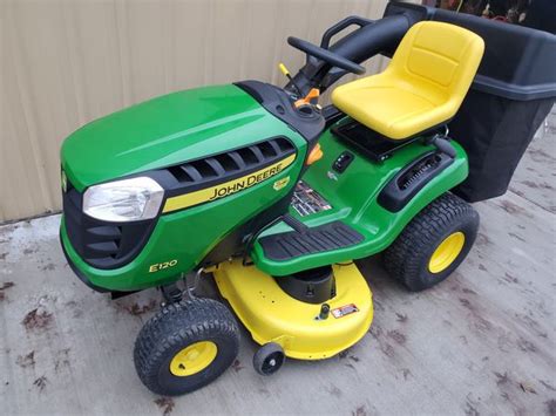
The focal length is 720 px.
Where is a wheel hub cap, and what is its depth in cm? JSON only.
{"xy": [194, 359], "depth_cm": 217.9}
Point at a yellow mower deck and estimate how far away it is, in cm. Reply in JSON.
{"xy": [296, 313], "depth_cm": 230.7}
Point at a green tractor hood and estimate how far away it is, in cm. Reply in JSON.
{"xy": [164, 134], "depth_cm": 199.0}
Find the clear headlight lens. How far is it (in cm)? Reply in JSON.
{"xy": [123, 199], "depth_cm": 187.7}
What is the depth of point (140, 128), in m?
2.013
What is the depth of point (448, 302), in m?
2.721
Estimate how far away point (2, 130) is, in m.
2.675
